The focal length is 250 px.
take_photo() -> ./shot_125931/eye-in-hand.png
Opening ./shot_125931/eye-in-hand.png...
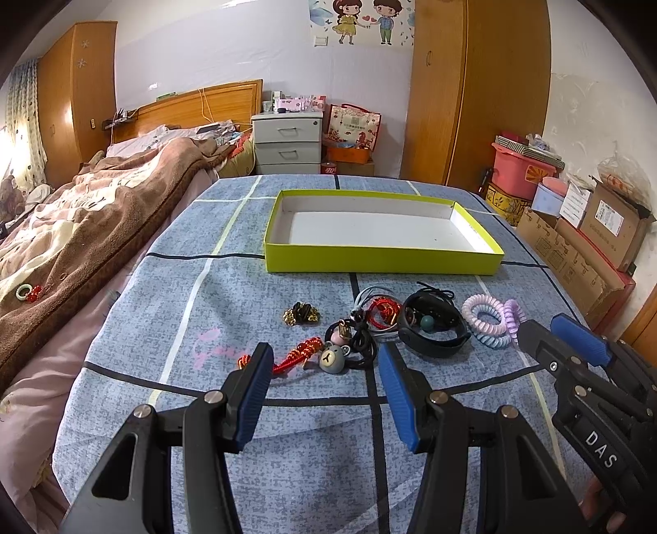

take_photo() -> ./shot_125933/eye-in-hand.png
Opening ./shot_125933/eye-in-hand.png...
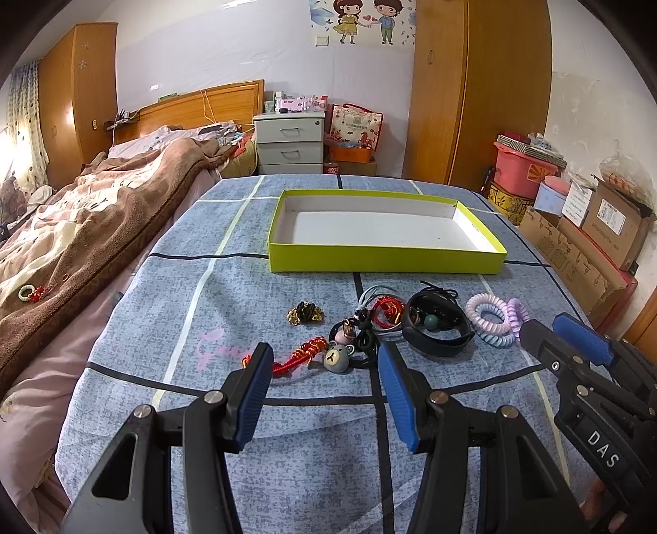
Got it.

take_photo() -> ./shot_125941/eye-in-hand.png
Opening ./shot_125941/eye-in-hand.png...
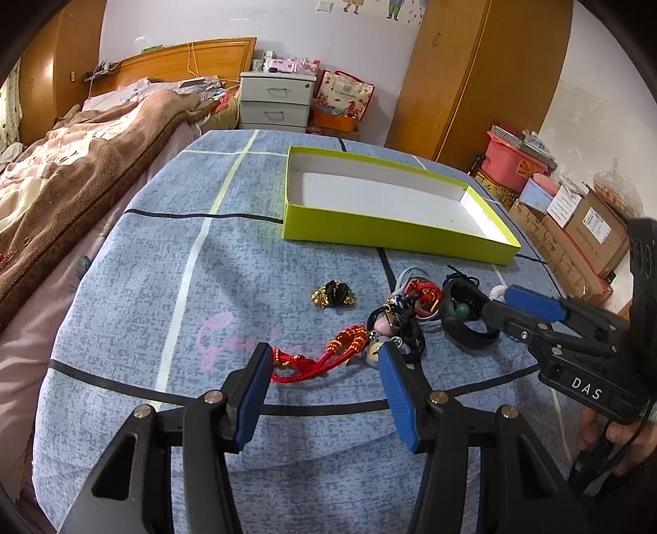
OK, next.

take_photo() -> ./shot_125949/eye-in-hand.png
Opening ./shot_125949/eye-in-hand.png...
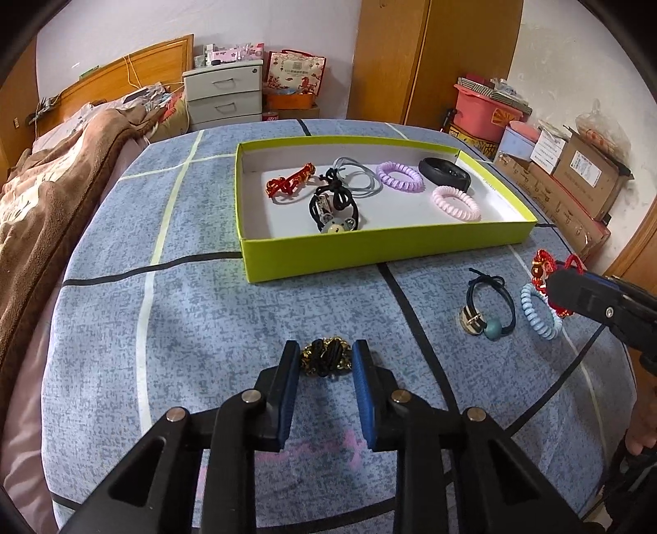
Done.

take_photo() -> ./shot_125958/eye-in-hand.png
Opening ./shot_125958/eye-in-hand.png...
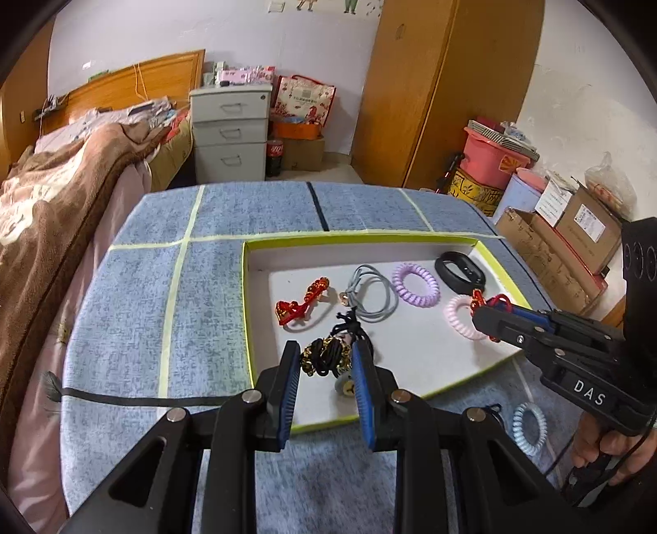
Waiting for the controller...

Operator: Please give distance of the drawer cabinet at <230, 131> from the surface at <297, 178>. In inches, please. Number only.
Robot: 21.0
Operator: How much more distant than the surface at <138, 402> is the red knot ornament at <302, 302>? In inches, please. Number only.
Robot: 3.3
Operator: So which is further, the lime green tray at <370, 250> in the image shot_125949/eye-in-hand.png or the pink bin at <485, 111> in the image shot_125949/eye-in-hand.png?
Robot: pink bin
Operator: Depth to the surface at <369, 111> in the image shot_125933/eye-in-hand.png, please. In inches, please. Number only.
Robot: 58.0
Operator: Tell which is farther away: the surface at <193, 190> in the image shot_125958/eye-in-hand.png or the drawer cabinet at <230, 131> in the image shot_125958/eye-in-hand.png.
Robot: drawer cabinet at <230, 131> in the image shot_125958/eye-in-hand.png
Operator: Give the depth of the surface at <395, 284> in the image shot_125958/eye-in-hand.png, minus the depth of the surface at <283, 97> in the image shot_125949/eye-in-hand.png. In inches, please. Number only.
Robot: -37.8
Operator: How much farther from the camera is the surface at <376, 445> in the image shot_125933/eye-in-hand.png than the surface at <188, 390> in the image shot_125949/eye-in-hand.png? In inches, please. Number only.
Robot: 1.0
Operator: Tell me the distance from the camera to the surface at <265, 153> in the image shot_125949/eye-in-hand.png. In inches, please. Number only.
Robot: 8.7
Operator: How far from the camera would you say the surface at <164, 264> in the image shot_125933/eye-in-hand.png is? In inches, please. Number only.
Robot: 10.1
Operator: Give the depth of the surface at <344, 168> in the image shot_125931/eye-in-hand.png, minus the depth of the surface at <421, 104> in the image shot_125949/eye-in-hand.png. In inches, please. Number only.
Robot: 29.1
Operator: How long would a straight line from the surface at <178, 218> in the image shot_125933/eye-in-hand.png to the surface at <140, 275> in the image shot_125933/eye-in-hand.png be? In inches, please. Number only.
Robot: 18.2
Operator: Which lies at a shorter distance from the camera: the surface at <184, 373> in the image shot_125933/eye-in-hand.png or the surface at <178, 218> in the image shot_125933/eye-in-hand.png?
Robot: surface at <184, 373> in the image shot_125933/eye-in-hand.png
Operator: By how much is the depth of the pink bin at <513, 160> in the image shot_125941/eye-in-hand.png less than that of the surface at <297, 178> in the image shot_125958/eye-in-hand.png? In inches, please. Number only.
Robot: 26.4
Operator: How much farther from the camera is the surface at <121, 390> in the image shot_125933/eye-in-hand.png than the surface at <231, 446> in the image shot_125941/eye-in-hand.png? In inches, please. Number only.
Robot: 3.1
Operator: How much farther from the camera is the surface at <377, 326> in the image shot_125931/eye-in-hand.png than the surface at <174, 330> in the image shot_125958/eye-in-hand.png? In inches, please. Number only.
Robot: 1.4
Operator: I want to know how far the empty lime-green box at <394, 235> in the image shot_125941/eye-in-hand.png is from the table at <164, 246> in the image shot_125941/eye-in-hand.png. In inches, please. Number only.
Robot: 7.6
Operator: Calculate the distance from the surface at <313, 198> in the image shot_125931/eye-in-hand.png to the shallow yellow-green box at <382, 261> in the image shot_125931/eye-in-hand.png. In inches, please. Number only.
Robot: 6.4
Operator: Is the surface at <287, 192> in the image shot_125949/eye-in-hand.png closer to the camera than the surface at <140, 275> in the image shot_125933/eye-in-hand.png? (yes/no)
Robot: yes
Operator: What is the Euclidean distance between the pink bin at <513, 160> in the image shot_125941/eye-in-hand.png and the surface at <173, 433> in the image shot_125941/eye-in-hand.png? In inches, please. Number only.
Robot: 50.3
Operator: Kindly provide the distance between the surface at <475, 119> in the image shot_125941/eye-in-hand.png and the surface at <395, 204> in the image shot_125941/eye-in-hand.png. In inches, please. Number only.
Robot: 41.1
